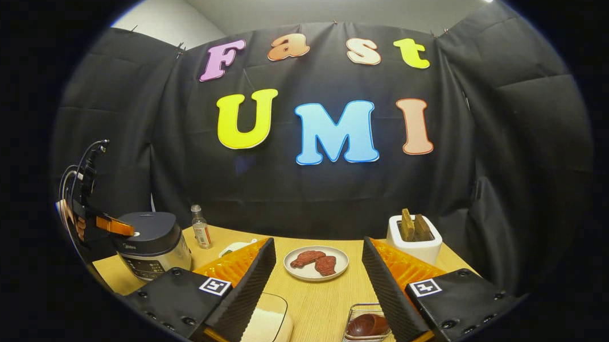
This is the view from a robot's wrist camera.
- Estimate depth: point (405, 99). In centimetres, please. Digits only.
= 72.7
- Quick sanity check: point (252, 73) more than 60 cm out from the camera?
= Yep.
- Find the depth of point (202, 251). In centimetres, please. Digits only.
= 57.8
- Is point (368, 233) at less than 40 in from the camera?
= Yep.
